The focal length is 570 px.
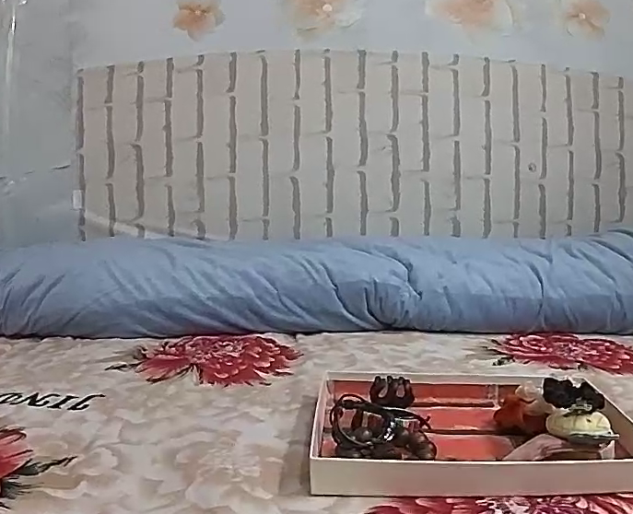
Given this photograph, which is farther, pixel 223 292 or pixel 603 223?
pixel 603 223

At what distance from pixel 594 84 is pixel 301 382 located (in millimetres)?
1227

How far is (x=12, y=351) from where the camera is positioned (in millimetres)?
940

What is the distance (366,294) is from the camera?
1.02m

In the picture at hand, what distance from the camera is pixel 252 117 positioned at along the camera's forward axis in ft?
4.66

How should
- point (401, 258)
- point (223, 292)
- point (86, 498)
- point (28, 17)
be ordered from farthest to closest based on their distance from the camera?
point (28, 17) > point (401, 258) > point (223, 292) > point (86, 498)

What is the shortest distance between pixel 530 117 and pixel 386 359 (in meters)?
0.92

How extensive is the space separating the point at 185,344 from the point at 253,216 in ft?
1.85

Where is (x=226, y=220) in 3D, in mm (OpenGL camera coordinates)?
(-228, 96, -1443)

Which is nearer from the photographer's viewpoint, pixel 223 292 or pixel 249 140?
pixel 223 292

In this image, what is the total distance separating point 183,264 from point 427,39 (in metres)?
0.86

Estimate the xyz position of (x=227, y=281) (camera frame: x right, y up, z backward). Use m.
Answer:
(-0.162, -0.042, -1.027)

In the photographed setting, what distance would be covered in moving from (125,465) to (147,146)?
3.541 ft

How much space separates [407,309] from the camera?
1.01 m

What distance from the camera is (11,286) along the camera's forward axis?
3.331 ft

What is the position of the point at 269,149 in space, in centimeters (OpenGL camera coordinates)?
(-11.9, 27.4, -142.8)

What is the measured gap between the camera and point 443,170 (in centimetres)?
143.6

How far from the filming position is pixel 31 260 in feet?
3.54

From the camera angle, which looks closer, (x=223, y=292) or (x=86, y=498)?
(x=86, y=498)

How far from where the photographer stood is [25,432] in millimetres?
558

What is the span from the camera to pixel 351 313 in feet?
3.33

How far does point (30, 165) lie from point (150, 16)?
50.2 centimetres

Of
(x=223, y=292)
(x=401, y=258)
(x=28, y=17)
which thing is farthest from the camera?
(x=28, y=17)
